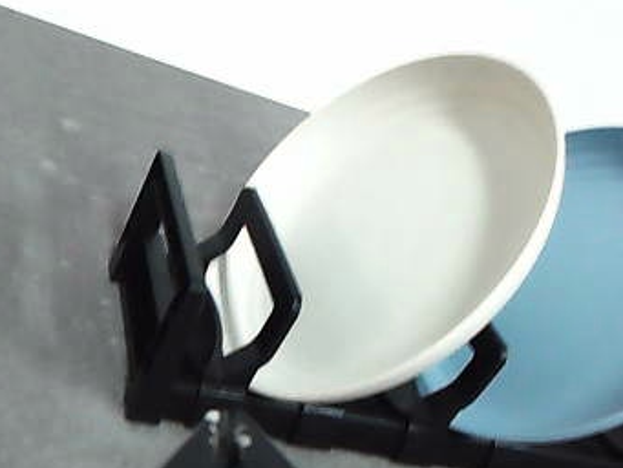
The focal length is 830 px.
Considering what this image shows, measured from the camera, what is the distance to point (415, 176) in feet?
1.470

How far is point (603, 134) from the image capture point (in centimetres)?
51.6

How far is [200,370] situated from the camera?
391 millimetres

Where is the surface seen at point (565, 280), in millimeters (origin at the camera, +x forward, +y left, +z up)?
(493, -144, -27)

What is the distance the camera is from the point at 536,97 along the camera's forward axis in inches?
15.65

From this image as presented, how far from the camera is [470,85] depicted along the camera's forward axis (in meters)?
0.441

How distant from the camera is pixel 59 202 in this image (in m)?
0.502

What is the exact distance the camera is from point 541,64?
930 millimetres

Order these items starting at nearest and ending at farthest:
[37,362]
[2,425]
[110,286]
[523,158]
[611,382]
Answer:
[2,425], [37,362], [523,158], [611,382], [110,286]

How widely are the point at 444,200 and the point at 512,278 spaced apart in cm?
9.9

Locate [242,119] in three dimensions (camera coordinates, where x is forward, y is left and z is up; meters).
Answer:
(0.771, 0.064, 0.106)

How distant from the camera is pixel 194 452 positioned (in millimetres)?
111

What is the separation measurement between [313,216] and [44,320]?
0.164 m

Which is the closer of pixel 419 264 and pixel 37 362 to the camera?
pixel 37 362

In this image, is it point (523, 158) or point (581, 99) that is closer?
point (523, 158)

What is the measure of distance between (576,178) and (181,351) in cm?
28.7

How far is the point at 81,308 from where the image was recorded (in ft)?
1.389

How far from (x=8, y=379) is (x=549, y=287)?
1.011ft

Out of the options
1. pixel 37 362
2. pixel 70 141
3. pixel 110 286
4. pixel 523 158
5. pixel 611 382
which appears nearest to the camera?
pixel 37 362

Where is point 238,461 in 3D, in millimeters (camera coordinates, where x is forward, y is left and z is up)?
(109, 10, -30)

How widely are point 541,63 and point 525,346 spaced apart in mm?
525

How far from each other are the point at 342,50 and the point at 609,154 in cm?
40.1

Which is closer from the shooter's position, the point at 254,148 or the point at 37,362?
the point at 37,362
